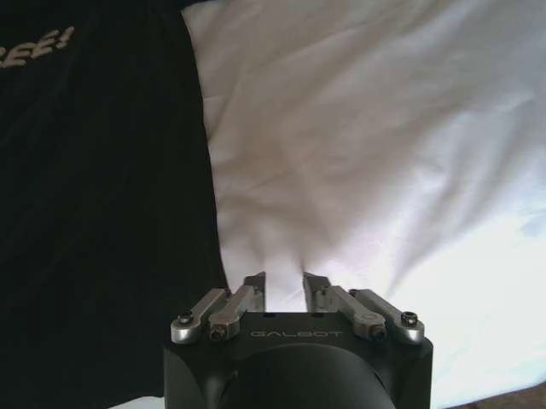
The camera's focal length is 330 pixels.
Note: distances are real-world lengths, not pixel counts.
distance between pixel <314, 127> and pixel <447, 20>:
156 millimetres
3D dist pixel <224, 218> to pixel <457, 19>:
267 millimetres
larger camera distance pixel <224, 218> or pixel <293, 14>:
Pixel <293, 14>
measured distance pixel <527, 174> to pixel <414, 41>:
142 millimetres
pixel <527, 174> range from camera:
239 millimetres
